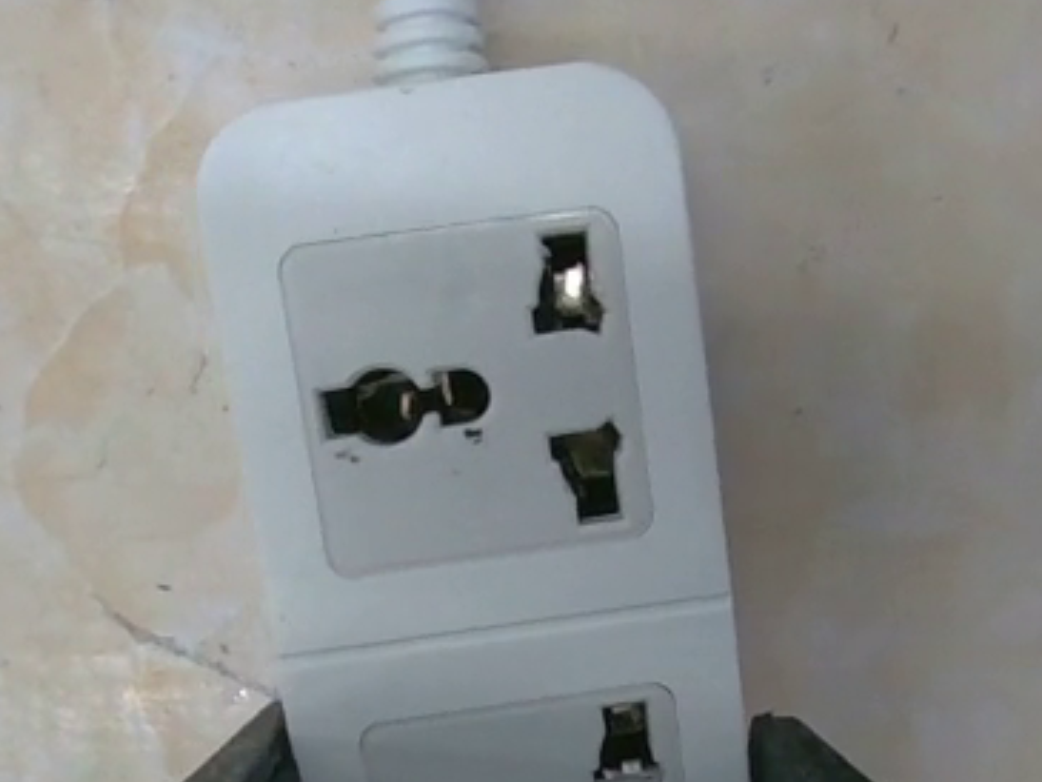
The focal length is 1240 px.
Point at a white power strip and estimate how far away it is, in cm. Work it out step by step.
Position in the image: (446, 218)
Edges: (283, 699), (733, 643)
Span in pixels = sqrt((733 - 283)^2 + (699 - 643)^2) = 453 px
True span ≈ 4.7 cm
Depth = focal length * true span / span in pixels = 1240 * 4.7 / 453 = 12.9 cm
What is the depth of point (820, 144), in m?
0.152
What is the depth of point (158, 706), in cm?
16.0
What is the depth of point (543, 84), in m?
0.119
